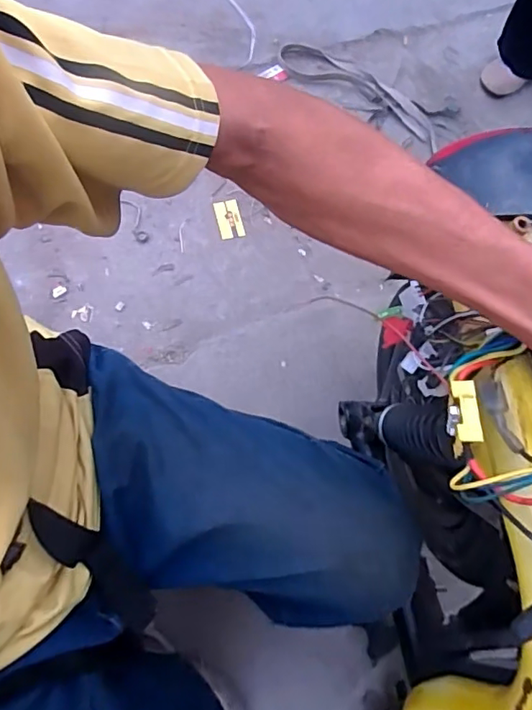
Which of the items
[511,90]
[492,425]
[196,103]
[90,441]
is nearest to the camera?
[196,103]

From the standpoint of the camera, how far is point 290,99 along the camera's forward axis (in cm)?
31.4

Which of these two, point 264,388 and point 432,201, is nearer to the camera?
point 432,201

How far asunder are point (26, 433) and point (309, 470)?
11.14 inches

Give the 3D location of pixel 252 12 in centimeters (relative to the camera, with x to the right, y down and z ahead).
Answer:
(-3.1, -89.0, 117.1)

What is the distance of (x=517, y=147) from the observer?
0.441 m

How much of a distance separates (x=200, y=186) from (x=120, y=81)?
0.816 metres

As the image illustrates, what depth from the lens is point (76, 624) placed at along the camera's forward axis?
52.1 cm

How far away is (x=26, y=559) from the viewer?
45.6 centimetres

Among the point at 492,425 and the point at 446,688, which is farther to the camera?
the point at 446,688

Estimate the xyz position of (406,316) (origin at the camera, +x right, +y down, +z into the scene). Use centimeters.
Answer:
(11.3, -3.8, 43.8)

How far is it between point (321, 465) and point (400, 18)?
4.003 ft

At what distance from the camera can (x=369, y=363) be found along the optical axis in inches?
39.58

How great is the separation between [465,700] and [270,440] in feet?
0.815

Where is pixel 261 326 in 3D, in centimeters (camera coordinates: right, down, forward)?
(-1.2, -6.9, 101.1)

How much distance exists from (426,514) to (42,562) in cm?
52.9

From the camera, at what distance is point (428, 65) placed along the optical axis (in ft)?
3.957

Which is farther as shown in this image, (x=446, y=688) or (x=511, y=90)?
(x=511, y=90)

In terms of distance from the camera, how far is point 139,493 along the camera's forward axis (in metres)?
0.538

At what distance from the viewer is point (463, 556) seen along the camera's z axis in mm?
704

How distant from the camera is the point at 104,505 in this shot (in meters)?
0.536

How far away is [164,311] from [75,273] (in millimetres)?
191

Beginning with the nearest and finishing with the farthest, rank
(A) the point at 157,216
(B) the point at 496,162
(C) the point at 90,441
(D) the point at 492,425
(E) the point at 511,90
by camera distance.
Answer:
(D) the point at 492,425 < (B) the point at 496,162 < (C) the point at 90,441 < (A) the point at 157,216 < (E) the point at 511,90
